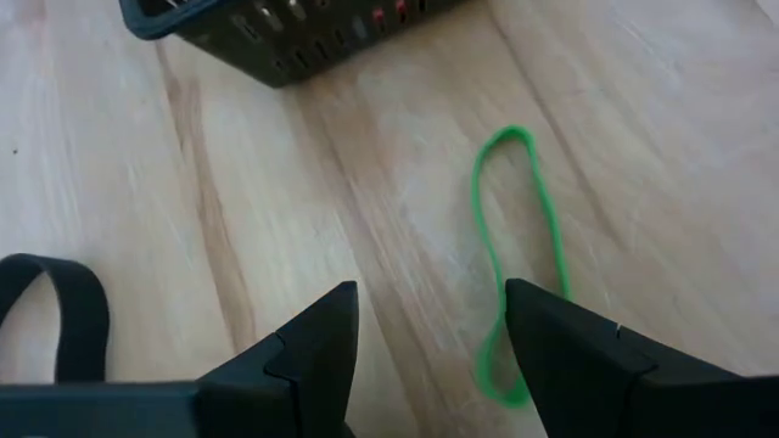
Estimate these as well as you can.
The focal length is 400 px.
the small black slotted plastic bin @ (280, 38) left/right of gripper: left
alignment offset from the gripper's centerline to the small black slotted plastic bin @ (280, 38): 1.7in left and 2.6in up
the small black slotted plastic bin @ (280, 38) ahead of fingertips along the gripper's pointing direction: 1.0in
